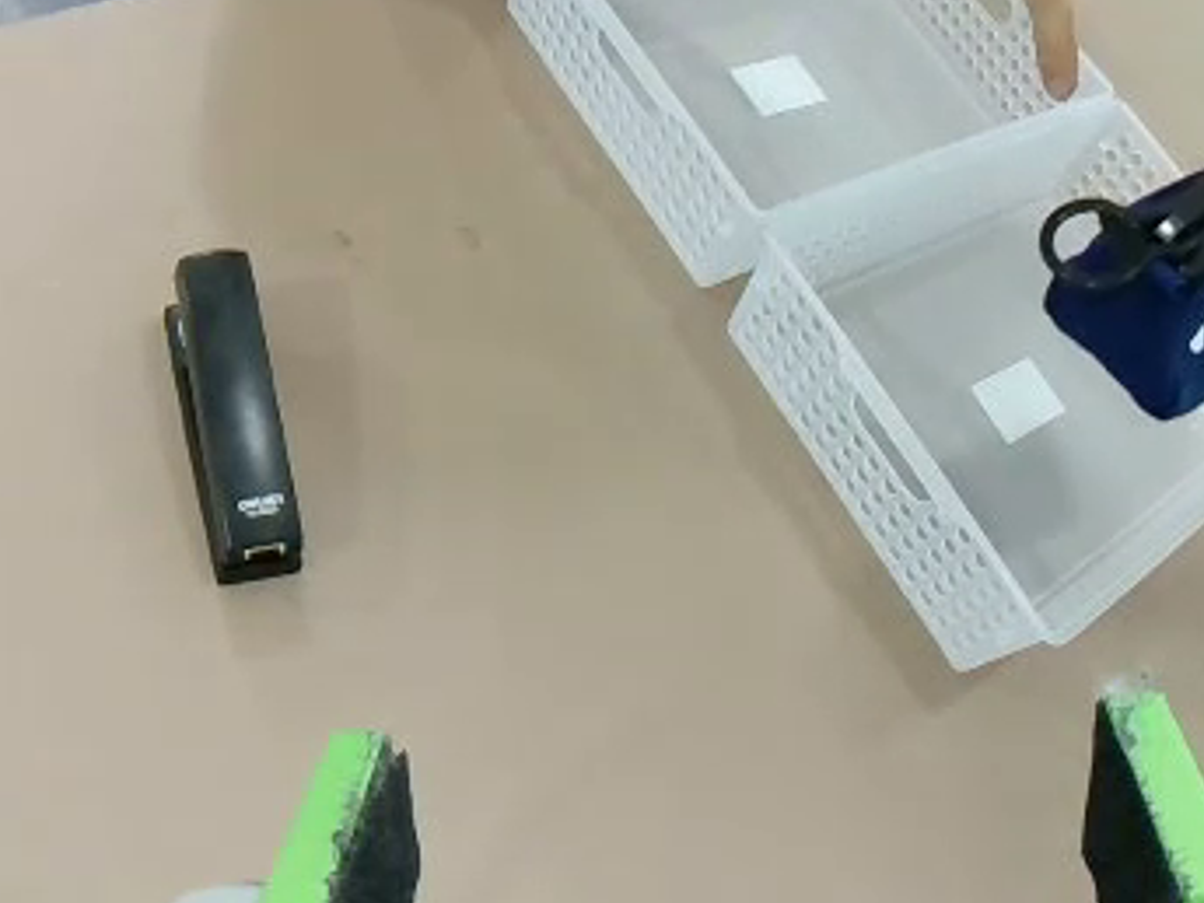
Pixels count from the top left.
Prompt: What length does the small black stapler have? Roughly is fine.
Response: ~0.12 m

